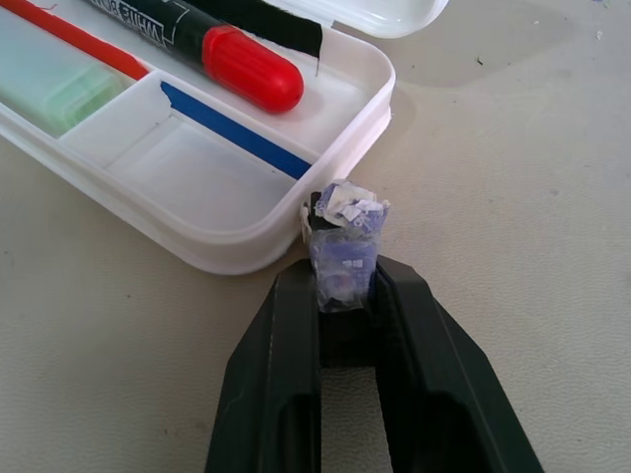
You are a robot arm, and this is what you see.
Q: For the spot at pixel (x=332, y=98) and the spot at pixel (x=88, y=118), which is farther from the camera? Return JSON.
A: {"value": "spot at pixel (x=332, y=98)"}
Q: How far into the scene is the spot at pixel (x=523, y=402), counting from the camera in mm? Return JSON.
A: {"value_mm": 87}
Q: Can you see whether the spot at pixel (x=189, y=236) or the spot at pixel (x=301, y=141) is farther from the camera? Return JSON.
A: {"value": "spot at pixel (x=301, y=141)"}
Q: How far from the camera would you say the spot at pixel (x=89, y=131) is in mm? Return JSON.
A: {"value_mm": 104}
